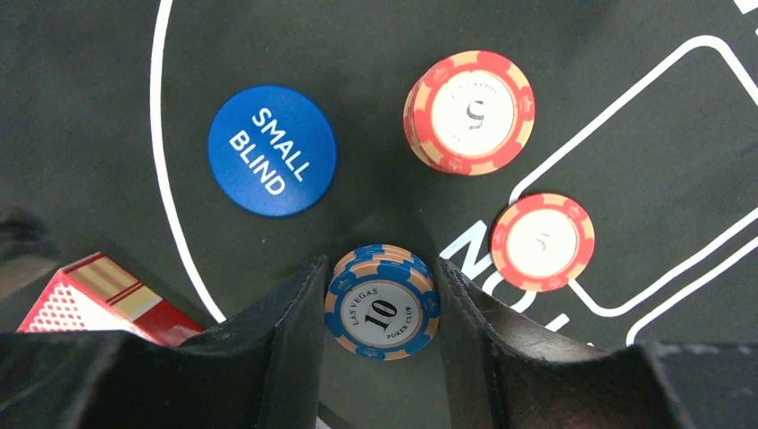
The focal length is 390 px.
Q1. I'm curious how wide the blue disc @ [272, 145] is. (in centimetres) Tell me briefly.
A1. About 4.8 centimeters across.

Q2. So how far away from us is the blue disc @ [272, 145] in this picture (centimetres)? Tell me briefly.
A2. 14.4 centimeters.

